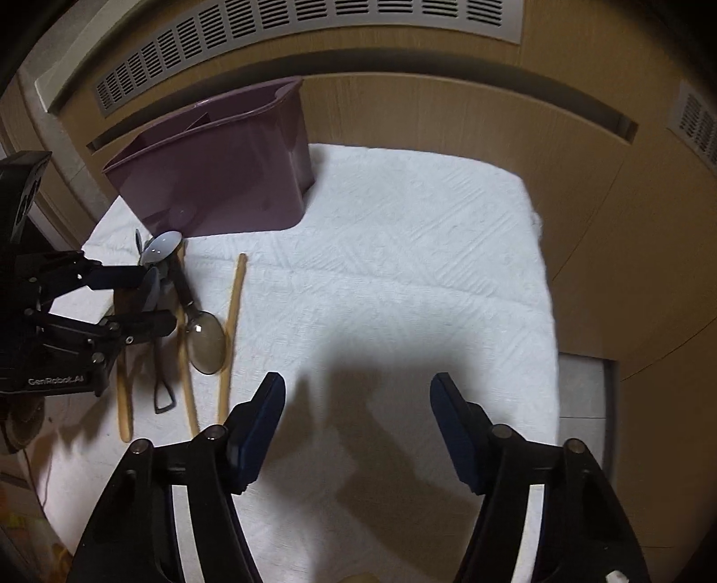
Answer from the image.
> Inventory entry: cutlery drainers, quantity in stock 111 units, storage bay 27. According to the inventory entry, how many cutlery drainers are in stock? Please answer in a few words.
111 units.
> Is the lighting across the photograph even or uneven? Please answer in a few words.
Uneven, with visible shadows.
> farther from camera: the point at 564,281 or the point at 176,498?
point at 564,281
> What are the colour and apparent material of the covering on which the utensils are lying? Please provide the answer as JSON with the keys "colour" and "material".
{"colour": "white", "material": "cloth"}
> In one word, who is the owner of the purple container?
Unknown
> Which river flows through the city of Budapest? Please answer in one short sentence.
The Danube flows through Budapest.
